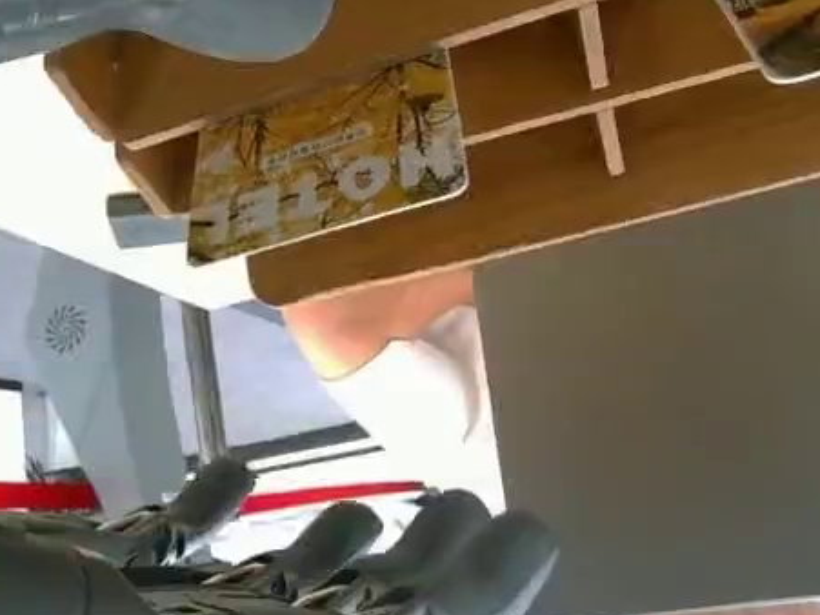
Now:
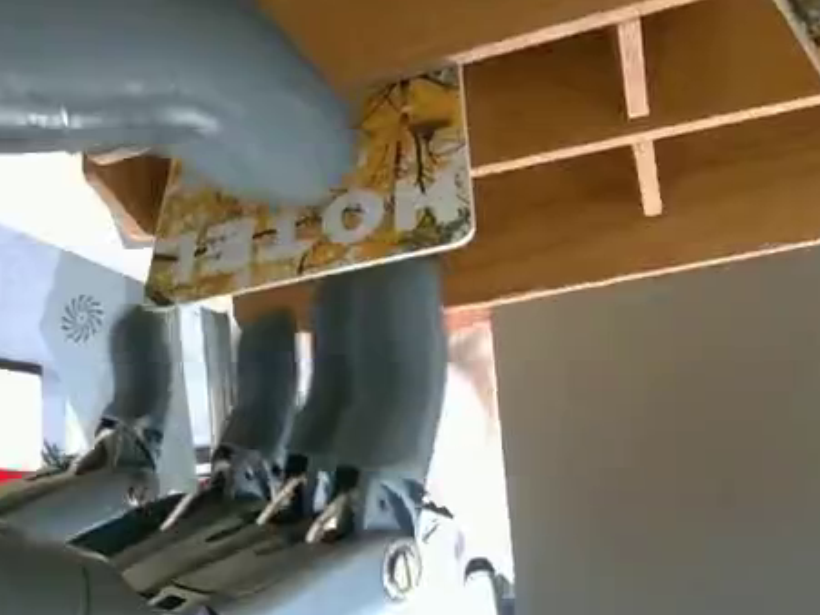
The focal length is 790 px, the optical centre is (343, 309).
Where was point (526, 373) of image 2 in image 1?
[510, 340]
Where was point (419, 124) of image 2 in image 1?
[415, 99]
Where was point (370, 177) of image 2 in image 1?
[376, 145]
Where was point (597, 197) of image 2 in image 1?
[570, 160]
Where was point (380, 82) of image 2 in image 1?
[380, 66]
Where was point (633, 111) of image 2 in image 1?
[595, 83]
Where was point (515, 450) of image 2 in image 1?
[504, 411]
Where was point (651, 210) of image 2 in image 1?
[616, 169]
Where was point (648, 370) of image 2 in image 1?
[622, 329]
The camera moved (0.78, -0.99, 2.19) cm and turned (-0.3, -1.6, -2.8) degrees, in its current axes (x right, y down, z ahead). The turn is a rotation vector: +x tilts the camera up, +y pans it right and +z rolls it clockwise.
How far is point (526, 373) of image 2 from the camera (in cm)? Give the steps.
Same point in image 1: (510, 340)
Lens distortion: small
With the camera's turn undone = (510, 340) rotated by (0.3, 1.6, 2.8) degrees = (532, 345)
Parallax in y = 345 - 373 = -28 px
Pixels from centre = 345 - 309 = 36 px
Depth = (focal length * move down - pixels from centre * move ahead) / parallax = (790 * (-0.99) - 36 * 2.19) / (-28) = (-782.1 - 78.84) / (-28) = -860.94 / (-28) = 30.7 cm
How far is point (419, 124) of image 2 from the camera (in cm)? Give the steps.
Same point in image 1: (415, 99)
Lens distortion: small
With the camera's turn undone = (415, 99) rotated by (0.3, 1.6, 2.8) degrees = (448, 98)
Parallax in x = 448 - 419 = 29 px
Pixels from centre = 448 - 343 = 105 px
Depth = (focal length * move right - pixels from centre * move ahead) / parallax = (790 * 0.78 - 105 * 2.19) / 29 = (616.2 - 229.95) / 29 = 386.25 / 29 = 13.3 cm
